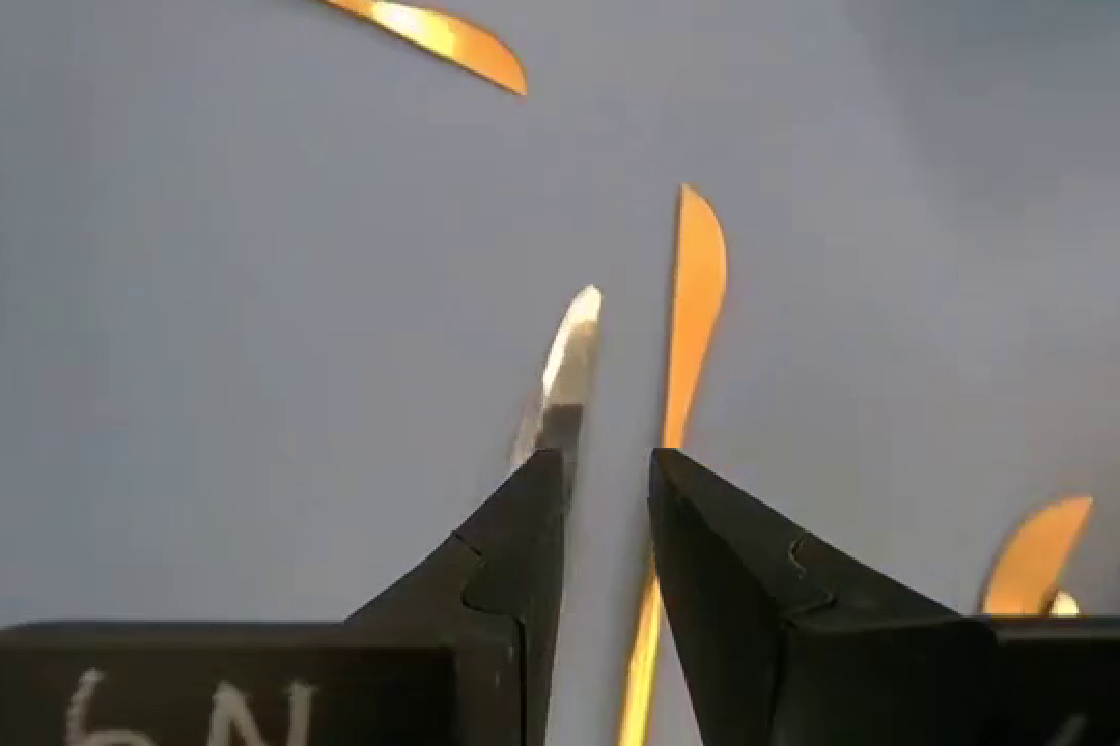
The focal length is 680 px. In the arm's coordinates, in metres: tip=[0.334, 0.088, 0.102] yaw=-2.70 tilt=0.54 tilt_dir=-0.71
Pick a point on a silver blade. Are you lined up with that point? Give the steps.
Silver blade: at (565, 363)
Going straight down, the gripper lands at: (669, 471)
Offset right in the picture ≈ -0.032 m
Offset up in the picture ≈ 0.035 m
Picture right, in the arm's axes = (cos(yaw), sin(yaw)) = (cos(-2.70), sin(-2.70)) = (-0.904, -0.427)
Picture up, in the arm's axes = (-sin(yaw), cos(yaw)) = (0.427, -0.904)
Move = offset right · picture right + offset up · picture up = -0.032 · (-0.904, -0.427) + 0.035 · (0.427, -0.904) = (0.044, -0.018) m
New position = tip + move = (0.334, 0.088) + (0.044, -0.018) = (0.378, 0.070) m
Length of the move = √(0.044² + (-0.018)²) = 0.048 m
Lined up (within 0.02 m)? 0.048 ≥ 0.02, so no
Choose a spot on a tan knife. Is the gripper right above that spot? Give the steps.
Tan knife: at (695, 270)
Going straight down, the gripper lands at: (669, 471)
Offset right in the picture ≈ 0.010 m
Offset up in the picture ≈ 0.064 m
Picture right, in the arm's axes = (cos(yaw), sin(yaw)) = (cos(-2.70), sin(-2.70)) = (-0.904, -0.427)
Picture up, in the arm's axes = (-sin(yaw), cos(yaw)) = (0.427, -0.904)
Move = offset right · picture right + offset up · picture up = 0.010 · (-0.904, -0.427) + 0.064 · (0.427, -0.904) = (0.018, -0.062) m
New position = tip + move = (0.334, 0.088) + (0.018, -0.062) = (0.352, 0.026) m
Length of the move = √(0.018² + (-0.062)²) = 0.065 m
Lined up (within 0.02 m)? 0.065 ≥ 0.02, so no
